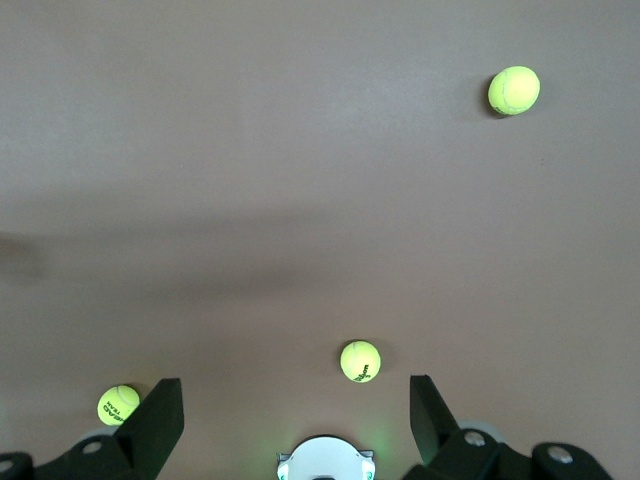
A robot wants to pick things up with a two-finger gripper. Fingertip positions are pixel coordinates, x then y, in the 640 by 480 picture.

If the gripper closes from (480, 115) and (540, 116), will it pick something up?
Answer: No

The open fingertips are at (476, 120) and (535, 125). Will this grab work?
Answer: No

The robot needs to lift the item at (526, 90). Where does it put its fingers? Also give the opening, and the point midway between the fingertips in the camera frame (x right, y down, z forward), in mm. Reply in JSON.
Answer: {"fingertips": [[505, 61], [515, 121]], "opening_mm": 85, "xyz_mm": [274, -218, 558]}

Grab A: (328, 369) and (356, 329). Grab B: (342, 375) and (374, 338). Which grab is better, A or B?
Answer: B

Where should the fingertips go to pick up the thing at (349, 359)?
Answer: [[335, 361], [385, 356]]

